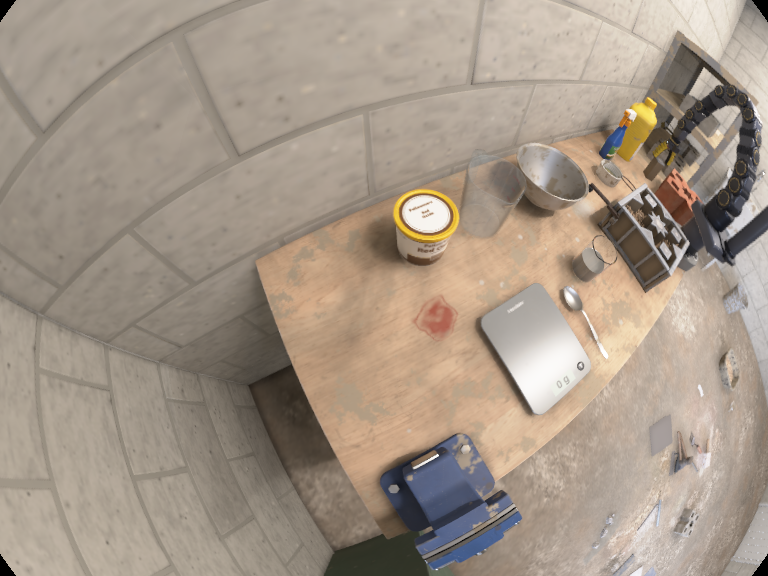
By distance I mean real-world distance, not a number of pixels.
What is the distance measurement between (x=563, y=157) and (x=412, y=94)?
1.475ft

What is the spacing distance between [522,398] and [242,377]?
1.184 metres

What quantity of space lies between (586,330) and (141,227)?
0.875m

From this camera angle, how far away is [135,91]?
183 mm

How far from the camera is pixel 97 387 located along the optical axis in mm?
383

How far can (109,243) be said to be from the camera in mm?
317

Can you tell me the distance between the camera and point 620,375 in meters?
1.230

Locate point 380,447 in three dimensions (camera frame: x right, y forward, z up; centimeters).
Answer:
(-0.6, 42.3, -26.9)

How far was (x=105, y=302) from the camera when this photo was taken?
0.392 meters

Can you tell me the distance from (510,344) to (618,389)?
4.832 ft

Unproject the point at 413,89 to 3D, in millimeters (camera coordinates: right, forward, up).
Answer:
(51, 403, 344)

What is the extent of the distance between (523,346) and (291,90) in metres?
0.566

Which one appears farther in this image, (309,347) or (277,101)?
(309,347)

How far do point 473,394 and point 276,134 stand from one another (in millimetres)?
537

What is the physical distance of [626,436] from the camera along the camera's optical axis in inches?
42.22

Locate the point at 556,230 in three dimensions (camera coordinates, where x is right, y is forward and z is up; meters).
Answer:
(0.422, 0.591, 0.141)

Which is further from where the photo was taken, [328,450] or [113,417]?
[328,450]

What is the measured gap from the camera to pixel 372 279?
548 millimetres

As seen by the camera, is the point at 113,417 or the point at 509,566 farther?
the point at 509,566

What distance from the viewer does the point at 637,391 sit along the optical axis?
3.852 ft

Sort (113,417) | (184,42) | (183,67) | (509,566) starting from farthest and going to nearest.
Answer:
1. (509,566)
2. (113,417)
3. (183,67)
4. (184,42)

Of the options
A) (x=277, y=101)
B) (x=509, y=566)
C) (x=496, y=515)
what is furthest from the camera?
(x=509, y=566)

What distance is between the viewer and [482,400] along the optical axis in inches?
17.66
